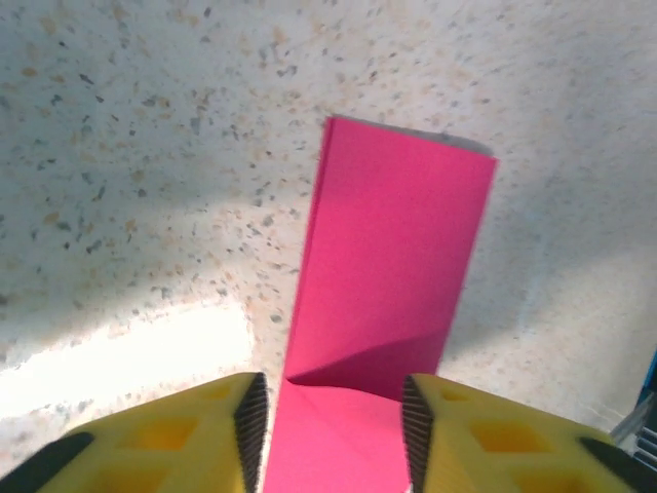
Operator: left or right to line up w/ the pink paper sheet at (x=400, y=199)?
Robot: The pink paper sheet at (x=400, y=199)? right.
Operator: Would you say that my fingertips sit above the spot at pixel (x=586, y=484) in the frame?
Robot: Yes.
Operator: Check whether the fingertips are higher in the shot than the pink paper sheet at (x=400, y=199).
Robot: No.
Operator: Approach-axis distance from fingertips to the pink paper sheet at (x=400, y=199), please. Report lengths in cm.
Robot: The pink paper sheet at (x=400, y=199): 8.1 centimeters.
